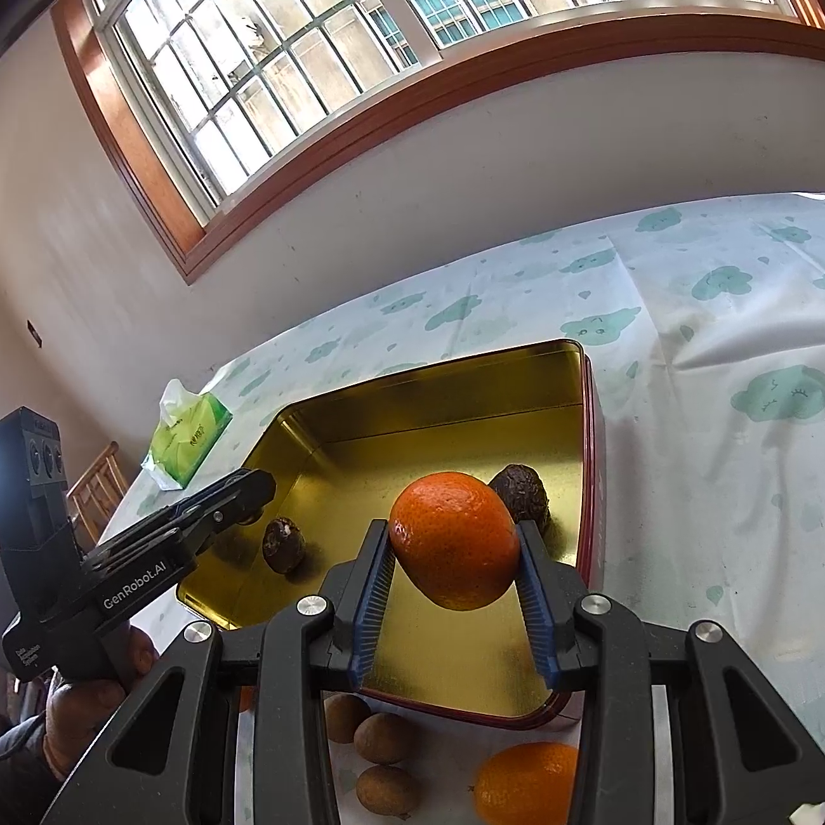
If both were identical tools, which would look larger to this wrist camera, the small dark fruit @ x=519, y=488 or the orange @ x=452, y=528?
The orange.

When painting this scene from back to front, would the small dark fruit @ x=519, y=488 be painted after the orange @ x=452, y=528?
No.

